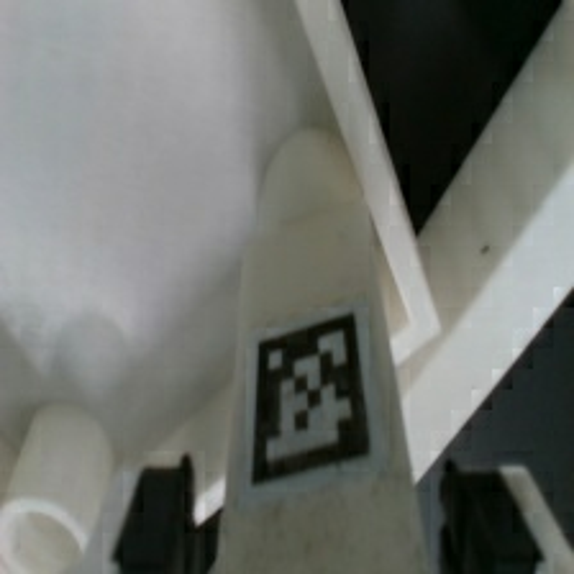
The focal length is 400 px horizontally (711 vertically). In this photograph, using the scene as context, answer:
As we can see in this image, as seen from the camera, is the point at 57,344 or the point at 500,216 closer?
the point at 500,216

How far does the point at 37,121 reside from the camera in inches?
4.64

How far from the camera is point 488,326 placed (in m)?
0.114

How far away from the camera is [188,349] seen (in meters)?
0.149

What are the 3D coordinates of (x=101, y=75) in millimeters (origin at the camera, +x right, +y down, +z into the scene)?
(-53, -33, 114)

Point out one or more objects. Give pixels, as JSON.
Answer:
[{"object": "leg", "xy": [313, 308]}]

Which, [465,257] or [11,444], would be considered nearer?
[465,257]

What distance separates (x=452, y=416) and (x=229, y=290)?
2.98 inches

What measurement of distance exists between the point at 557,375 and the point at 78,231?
0.584 ft

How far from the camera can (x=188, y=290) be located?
0.139 m

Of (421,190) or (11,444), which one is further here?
(11,444)

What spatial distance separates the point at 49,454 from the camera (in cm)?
15.0

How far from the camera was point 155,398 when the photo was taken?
158 millimetres

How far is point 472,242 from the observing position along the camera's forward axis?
0.379 ft

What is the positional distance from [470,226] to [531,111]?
0.023 m

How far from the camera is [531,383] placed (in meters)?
0.160

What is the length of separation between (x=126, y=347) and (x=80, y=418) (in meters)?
0.030

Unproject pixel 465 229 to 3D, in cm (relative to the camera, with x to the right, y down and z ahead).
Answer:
(5.1, -0.9, 11.9)
